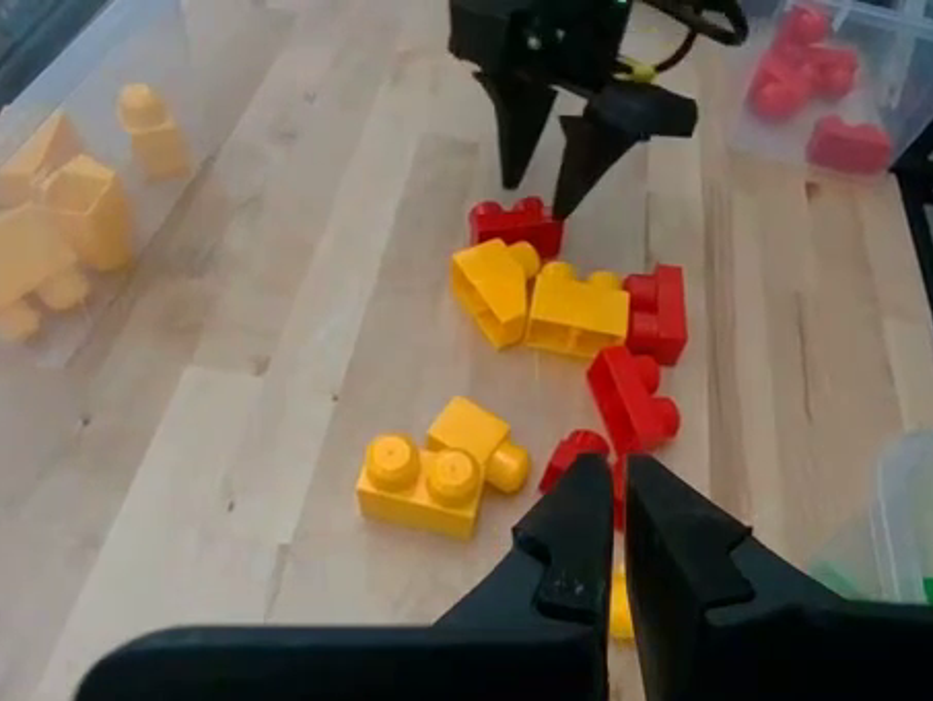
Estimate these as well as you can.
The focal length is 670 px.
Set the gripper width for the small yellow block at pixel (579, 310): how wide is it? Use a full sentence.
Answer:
To fit around the small yellow block at pixel (579, 310), the fingers should spread 6.3 cm.
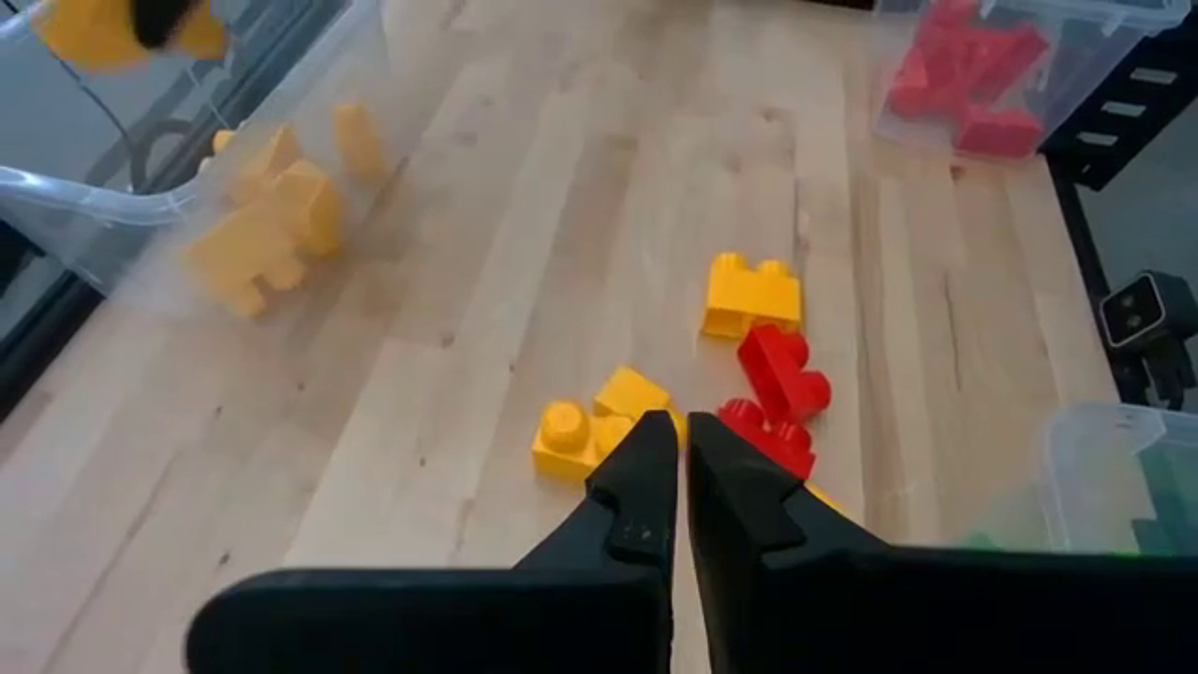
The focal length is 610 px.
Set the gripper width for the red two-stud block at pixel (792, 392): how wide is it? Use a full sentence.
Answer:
To fit around the red two-stud block at pixel (792, 392), the fingers should spread 4.2 cm.
